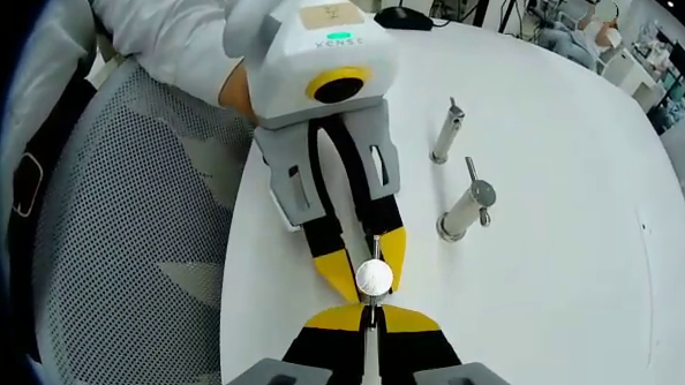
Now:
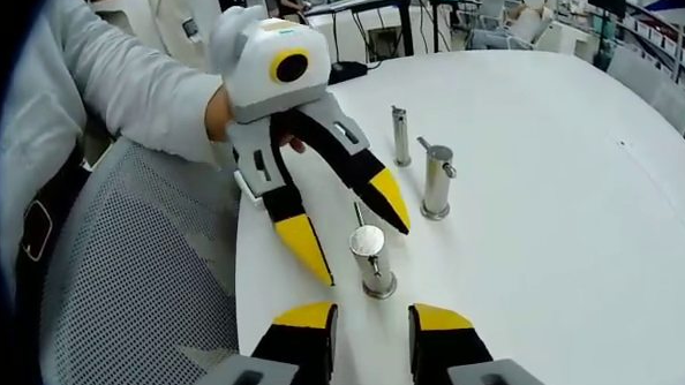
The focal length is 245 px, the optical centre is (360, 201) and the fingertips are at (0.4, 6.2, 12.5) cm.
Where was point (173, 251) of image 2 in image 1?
[171, 171]
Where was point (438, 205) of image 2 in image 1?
[455, 229]
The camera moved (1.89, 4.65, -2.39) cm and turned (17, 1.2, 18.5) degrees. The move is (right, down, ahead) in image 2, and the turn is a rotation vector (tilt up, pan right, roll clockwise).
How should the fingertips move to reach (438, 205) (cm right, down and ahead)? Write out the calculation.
In image 1: (455, 229)
Lens distortion: small
Corrected for the turn = (455, 229) rotated by (-17, -1.2, -18.5) degrees = (471, 272)
Disparity in y = 272 - 205 = 67 px
Pixels from centre = 272 - 201 = 71 px
Depth = (focal length * move down - pixels from centre * move ahead) / disparity = (245 * 4.65 - 71 * (-2.39)) / 67 = (1139.25 - (-169.69)) / 67 = 1308.94 / 67 = 19.5 cm
Right of the camera ~ 6.5 cm
Down from the camera ~ 0.3 cm
From the fingertips = (right, down, depth) - fingertips = (6.5, 0.3, 19.5) - (0.4, 6.2, 12.5) = (6.1, -5.9, 7.0) cm
Is that point where the fingertips would close? no
